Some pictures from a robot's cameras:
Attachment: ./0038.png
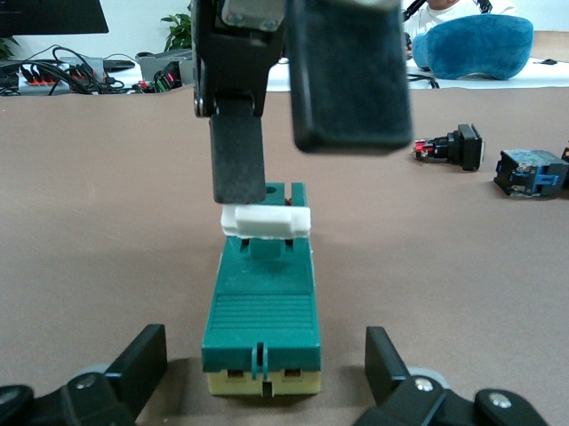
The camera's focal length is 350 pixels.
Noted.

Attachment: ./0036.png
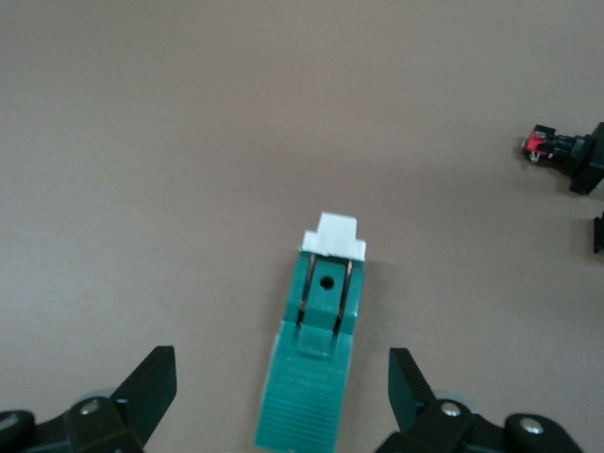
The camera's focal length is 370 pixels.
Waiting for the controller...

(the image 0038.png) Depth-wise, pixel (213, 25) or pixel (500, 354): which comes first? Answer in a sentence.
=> Pixel (213, 25) is nearer the lens.
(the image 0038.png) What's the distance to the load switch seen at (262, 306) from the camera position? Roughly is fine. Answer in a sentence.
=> I'd say 5 in.
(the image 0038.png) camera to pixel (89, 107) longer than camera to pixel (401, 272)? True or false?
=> true
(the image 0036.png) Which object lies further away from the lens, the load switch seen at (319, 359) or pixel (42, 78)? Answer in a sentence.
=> Pixel (42, 78) lies farther out.
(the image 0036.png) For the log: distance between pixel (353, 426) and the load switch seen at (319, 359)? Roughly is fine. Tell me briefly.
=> Looks like 2 in.
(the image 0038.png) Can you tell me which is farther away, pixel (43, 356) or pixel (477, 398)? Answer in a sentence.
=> Pixel (43, 356) is further.
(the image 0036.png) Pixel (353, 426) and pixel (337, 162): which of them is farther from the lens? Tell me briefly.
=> Pixel (337, 162).
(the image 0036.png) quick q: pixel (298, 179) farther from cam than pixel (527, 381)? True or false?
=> true
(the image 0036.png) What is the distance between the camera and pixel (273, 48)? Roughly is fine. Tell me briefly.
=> Approximately 14 in.
